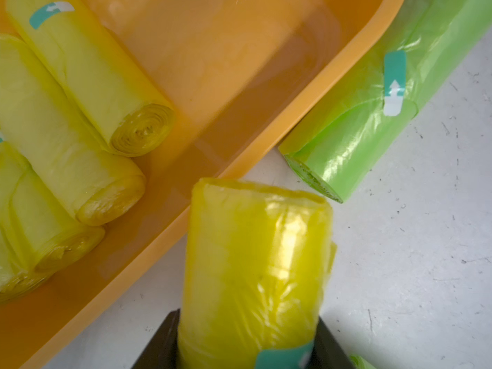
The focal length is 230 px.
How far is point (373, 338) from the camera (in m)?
0.16
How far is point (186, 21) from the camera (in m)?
0.18
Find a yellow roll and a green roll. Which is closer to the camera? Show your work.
Yellow roll: pixel (105, 82), depth ~ 14.2 cm
Green roll: pixel (345, 133), depth ~ 11.8 cm
Depths: 11.8 < 14.2
Closer to the camera: green roll
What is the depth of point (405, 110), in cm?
11.8
